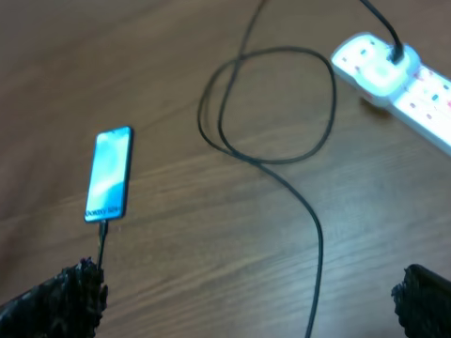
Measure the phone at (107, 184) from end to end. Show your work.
Real size: about 15.4 cm
Edge pixels: (104, 219), (113, 130)
Size in the image = sqrt((113 - 104)^2 + (219 - 130)^2) = 89 px
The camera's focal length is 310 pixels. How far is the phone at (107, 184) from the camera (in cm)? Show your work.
Depth = focal length * real size / size in the image = 310 * 15.4 / 89 = 53.6 cm
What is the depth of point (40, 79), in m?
0.679
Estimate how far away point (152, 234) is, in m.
0.438
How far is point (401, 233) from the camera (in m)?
0.332
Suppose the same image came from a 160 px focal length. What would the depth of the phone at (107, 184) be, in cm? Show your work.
Depth = focal length * real size / size in the image = 160 * 15.4 / 89 = 27.7 cm
